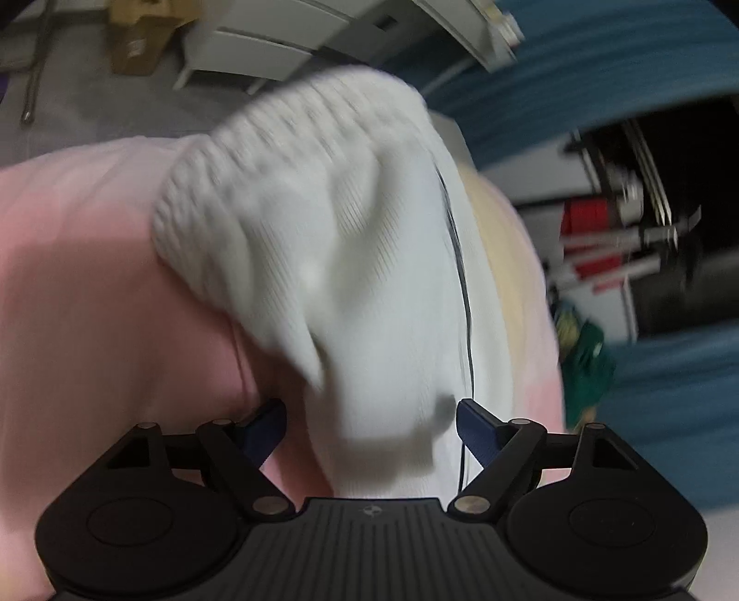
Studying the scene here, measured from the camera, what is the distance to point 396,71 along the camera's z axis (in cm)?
158.3

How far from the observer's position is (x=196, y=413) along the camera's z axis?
129 millimetres

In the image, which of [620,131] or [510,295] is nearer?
[510,295]

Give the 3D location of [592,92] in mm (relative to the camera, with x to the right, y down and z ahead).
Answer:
(1064, -1113, 1135)

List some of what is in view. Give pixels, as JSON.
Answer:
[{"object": "white garment", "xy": [350, 277]}, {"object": "bedsheet", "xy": [93, 301]}]

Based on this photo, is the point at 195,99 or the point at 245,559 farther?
the point at 195,99

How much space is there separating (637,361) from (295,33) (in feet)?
6.866

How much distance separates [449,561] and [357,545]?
1.6cm

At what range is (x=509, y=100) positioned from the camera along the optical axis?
1382mm

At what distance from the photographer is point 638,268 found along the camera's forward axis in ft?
3.016

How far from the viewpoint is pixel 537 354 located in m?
0.470

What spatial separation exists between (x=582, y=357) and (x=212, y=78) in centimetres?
183.2

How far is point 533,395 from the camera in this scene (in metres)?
0.451

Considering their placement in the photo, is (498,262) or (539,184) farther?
(539,184)

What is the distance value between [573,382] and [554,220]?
0.765 metres

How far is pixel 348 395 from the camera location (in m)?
0.121

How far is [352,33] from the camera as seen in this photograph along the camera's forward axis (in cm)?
129.0

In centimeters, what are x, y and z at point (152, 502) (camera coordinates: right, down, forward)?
(-4.6, 3.7, 5.3)
